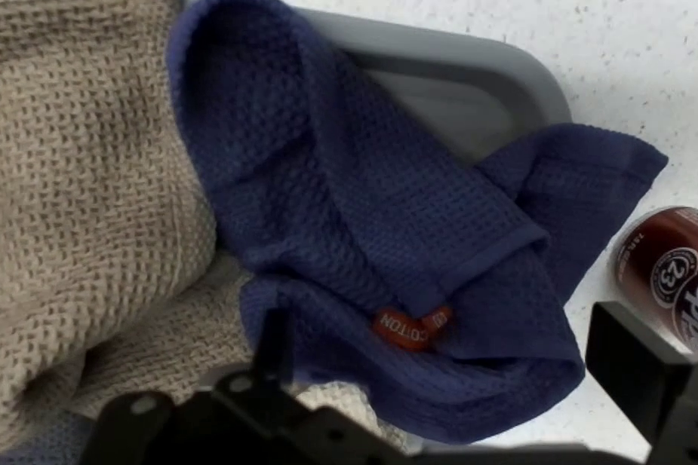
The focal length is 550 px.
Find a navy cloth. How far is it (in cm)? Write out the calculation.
Position in the image: (370, 218)
Edges: (309, 383), (413, 114)
Apparent size = sqrt((413 - 309)^2 + (383 - 114)^2) = 288 px
True size: about 11.8 cm
Distance = focal length * true size / apparent size = 550 * 11.8 / 288 = 22.5 cm
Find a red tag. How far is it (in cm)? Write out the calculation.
Position in the image: (406, 329)
Edges: (374, 331), (442, 328)
Apparent size = sqrt((442 - 374)^2 + (331 - 328)^2) = 68 px
True size: about 2.8 cm
Distance = focal length * true size / apparent size = 550 * 2.8 / 68 = 22.6 cm
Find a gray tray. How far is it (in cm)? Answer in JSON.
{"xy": [456, 105], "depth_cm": 24.2}
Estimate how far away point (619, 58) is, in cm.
24.3
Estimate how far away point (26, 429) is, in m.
0.198
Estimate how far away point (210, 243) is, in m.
0.213
